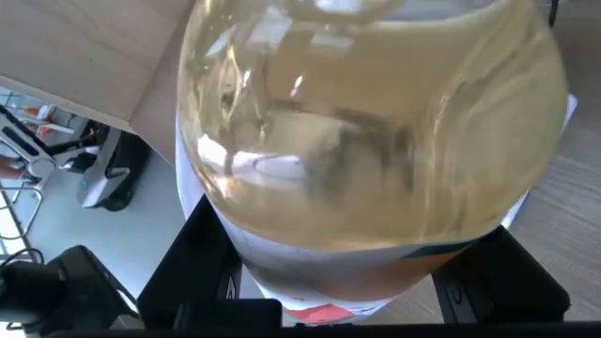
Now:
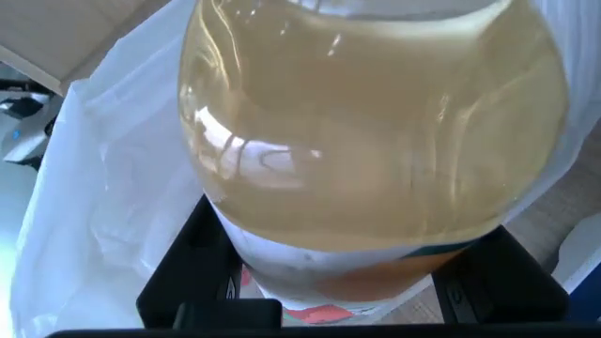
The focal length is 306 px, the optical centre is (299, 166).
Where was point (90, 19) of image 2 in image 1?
[136, 73]
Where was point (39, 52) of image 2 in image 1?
[112, 107]
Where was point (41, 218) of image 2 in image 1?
[183, 172]
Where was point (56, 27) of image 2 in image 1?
[118, 87]
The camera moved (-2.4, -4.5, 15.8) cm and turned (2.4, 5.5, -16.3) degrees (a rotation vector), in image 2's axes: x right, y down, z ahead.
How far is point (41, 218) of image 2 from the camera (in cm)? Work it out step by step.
Same point in image 1: (183, 172)
Lens distortion: small
With the camera's turn undone = (183, 172) rotated by (-2.4, -5.5, 16.3) degrees = (150, 147)
Disparity in x = 150 − 41 = 109 px
Pixels from centre = 150 − 299 = -149 px
Depth = (focal length × move right − pixels from centre × move ahead) ÷ disparity = (306 × (-2.4) − (-149) × 15.8) ÷ 109 = (-734.4 − (-2354.2)) ÷ 109 = 1619.8 ÷ 109 = 14.9 cm
